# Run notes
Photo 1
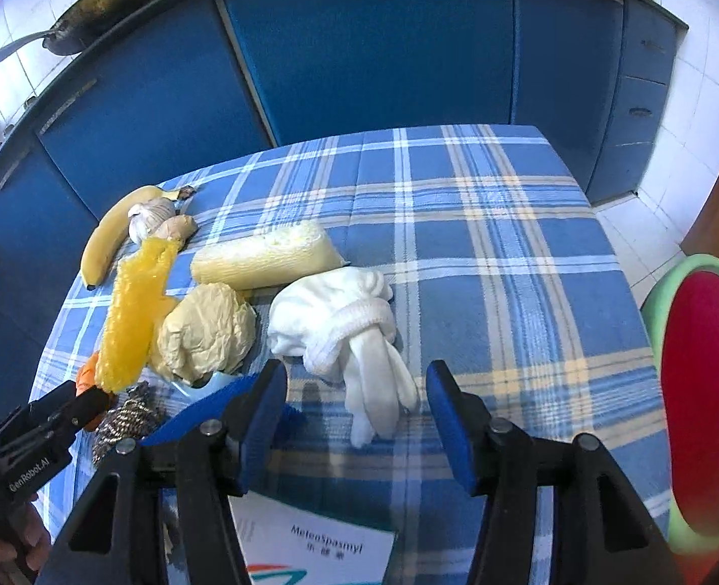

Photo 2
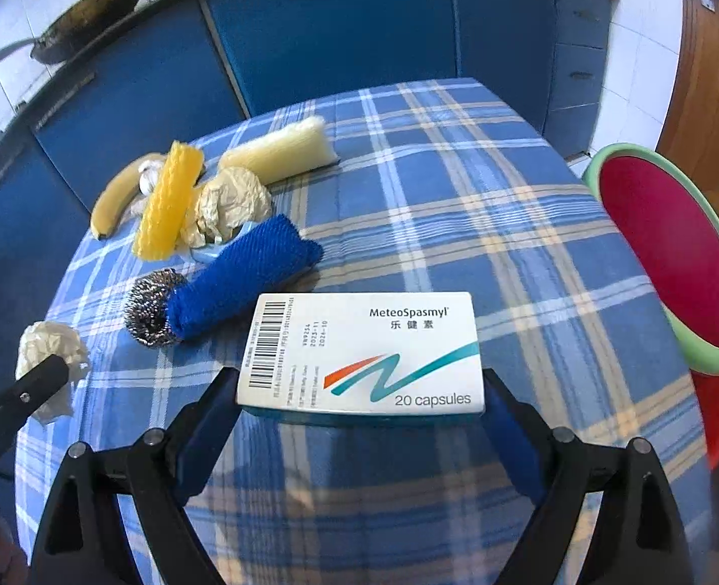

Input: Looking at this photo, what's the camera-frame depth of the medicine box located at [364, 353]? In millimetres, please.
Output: 109
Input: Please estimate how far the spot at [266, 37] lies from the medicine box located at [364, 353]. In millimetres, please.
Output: 539
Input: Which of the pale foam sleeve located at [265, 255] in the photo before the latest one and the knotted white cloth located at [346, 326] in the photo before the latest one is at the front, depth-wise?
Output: knotted white cloth
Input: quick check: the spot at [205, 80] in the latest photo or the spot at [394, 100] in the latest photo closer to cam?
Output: spot at [394, 100] in the latest photo
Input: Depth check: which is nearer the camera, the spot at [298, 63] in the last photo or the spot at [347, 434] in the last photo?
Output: spot at [347, 434] in the last photo
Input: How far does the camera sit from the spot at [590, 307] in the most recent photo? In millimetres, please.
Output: 130
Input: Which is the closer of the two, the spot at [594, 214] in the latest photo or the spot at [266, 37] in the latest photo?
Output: spot at [594, 214] in the latest photo
